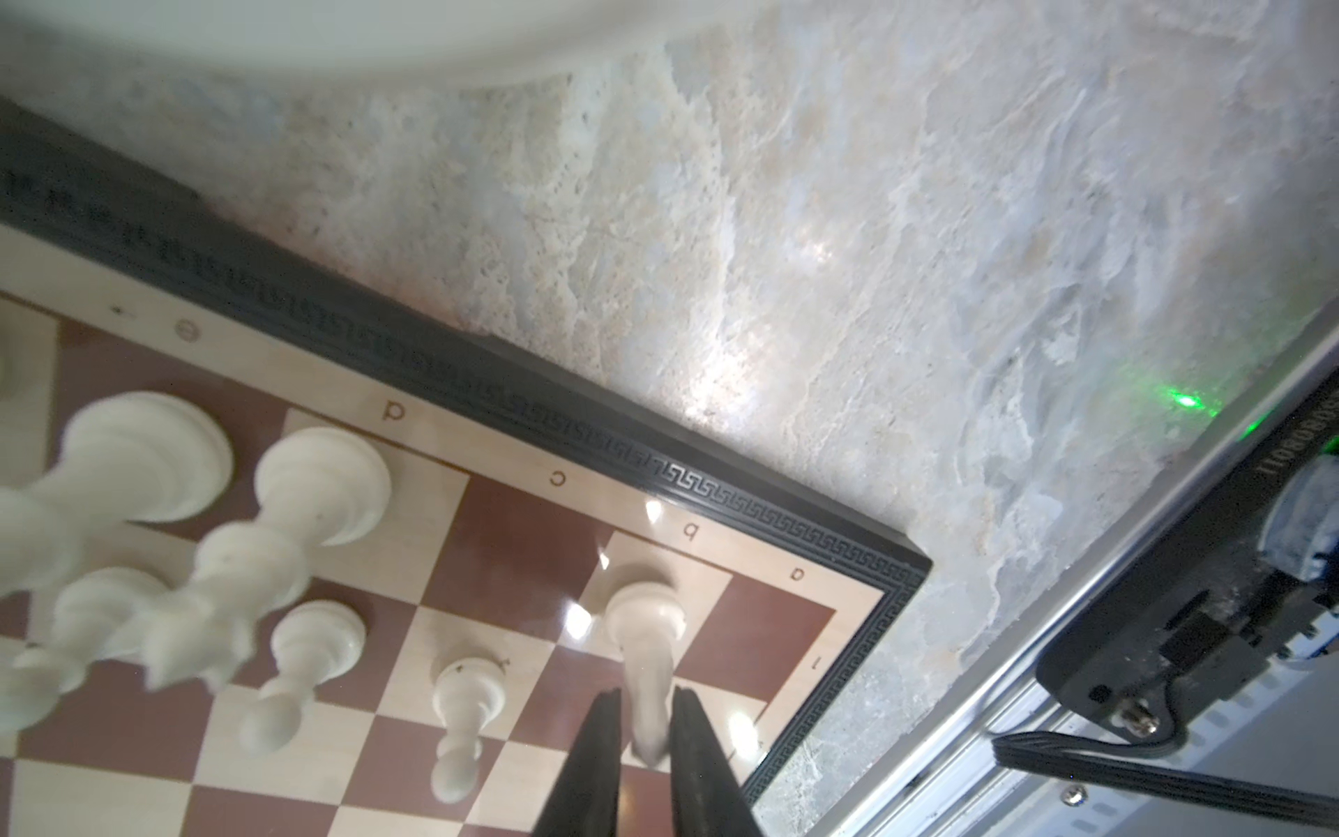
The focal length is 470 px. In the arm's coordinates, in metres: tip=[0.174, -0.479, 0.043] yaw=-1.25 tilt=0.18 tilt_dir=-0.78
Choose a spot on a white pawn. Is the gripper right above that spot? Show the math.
White pawn: pixel (467, 690)
Going straight down, the gripper lands at: (641, 717)
Gap right in the picture ~ -0.037 m
Gap up in the picture ~ -0.003 m
Picture right, in the arm's axes = (cos(yaw), sin(yaw)) = (cos(-1.25), sin(-1.25)) = (0.315, -0.949)
Picture up, in the arm's axes = (-sin(yaw), cos(yaw)) = (0.949, 0.315)
Move = gap right * picture right + gap up * picture up = -0.037 * (0.315, -0.949) + (-0.003) * (0.949, 0.315) = (-0.015, 0.034) m
Target = tip + move = (0.174, -0.479) + (-0.015, 0.034) = (0.159, -0.445) m
Length of the move = sqrt((-0.015)**2 + 0.034**2) = 0.037 m
Lined up (within 0.02 m)? 0.037 >= 0.02, so no
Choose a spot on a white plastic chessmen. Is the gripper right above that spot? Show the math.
White plastic chessmen: pixel (146, 455)
Going straight down, the gripper lands at: (641, 717)
Gap right in the picture ~ -0.075 m
Gap up in the picture ~ 0.054 m
Picture right, in the arm's axes = (cos(yaw), sin(yaw)) = (cos(-1.25), sin(-1.25)) = (0.315, -0.949)
Picture up, in the arm's axes = (-sin(yaw), cos(yaw)) = (0.949, 0.315)
Move = gap right * picture right + gap up * picture up = -0.075 * (0.315, -0.949) + 0.054 * (0.949, 0.315) = (0.028, 0.088) m
Target = tip + move = (0.174, -0.479) + (0.028, 0.088) = (0.202, -0.391) m
Length of the move = sqrt(0.028**2 + 0.088**2) = 0.092 m
Lined up (within 0.02 m)? 0.092 >= 0.02, so no
